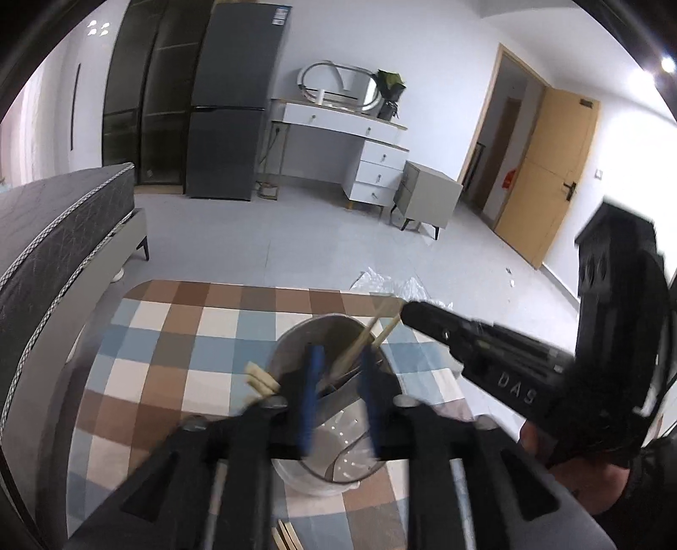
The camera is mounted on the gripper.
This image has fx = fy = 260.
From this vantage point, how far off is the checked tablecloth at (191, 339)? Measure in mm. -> I'd estimate 348 mm.
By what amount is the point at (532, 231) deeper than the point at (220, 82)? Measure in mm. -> About 1089 mm.
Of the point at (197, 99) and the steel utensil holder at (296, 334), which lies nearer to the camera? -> It's the steel utensil holder at (296, 334).
